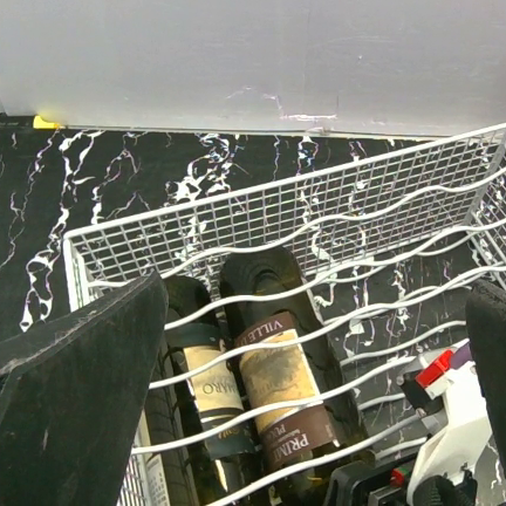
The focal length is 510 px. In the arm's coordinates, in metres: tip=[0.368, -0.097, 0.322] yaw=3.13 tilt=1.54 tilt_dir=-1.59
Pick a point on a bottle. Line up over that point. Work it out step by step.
Bottle: pixel (289, 374)
Spot straight below the gripper: (289, 467)
Error right in the picture ≈ -0.002 m
Error up in the picture ≈ 0.062 m
Picture right, in the arm's axes = (cos(yaw), sin(yaw)) = (cos(3.13), sin(3.13)) = (-1.000, 0.012)
Picture up, in the arm's axes = (-sin(yaw), cos(yaw)) = (-0.012, -1.000)
Move = error right · picture right + error up · picture up = -0.002 · (-1.000, 0.012) + 0.062 · (-0.012, -1.000) = (0.001, -0.062) m
New position = tip + move = (0.368, -0.097) + (0.001, -0.062) = (0.369, -0.159) m
Length of the move = √(0.001² + (-0.062)²) = 0.062 m
Lined up to begin with (within 0.02 m)? 0.062 ≥ 0.02, so no
